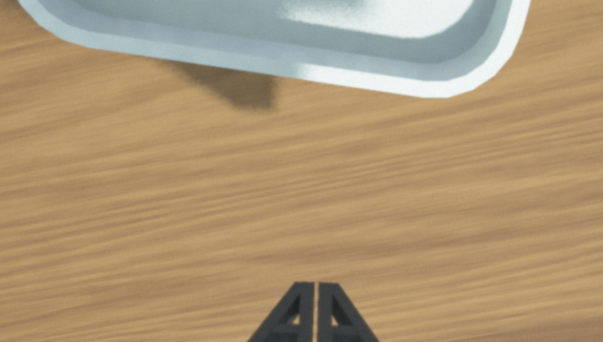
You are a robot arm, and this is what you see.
Please give distance of pixel (253, 186) from pixel (240, 116). (in inches)
0.7 in.

Compare pixel (253, 186) with pixel (479, 28): which one is closer to the camera?
Pixel (479, 28).

Checking: how far is pixel (193, 102) from my camera right now? (in inches)
6.7 in.

If I'm looking through this camera, how far away is pixel (240, 116)? (in inches)
6.7 in.

Distance of pixel (84, 80) relative to pixel (193, 102)? (in inches)
1.0 in.

What is the distance between pixel (479, 28) and pixel (552, 226), measured point to point? (in inches)
2.3 in.

Need depth of pixel (96, 123) from the camera. (in inches)
6.8 in.

